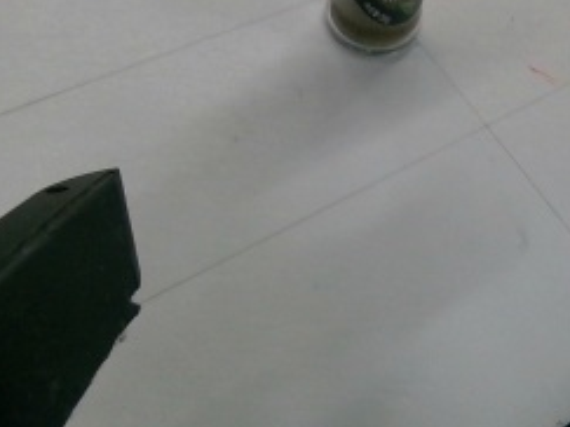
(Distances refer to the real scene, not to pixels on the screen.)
* **line length the spot at (381, 48) to the spot at (477, 395):** 14.3 centimetres
* **straight-line distance the spot at (338, 242) to the spot at (15, 8):** 16.7 centimetres
* **point-to-point distance the spot at (568, 202)–the spot at (430, 113):** 6.6 centimetres
* **lens-to-spot at (430, 113) distance:** 20.5 centimetres
* **the spot at (477, 395) depth value:** 15.8 centimetres
* **the spot at (15, 8) z-depth:** 23.0 centimetres
* **closest between the spot at (381, 48) and the spot at (510, 221):** the spot at (510, 221)
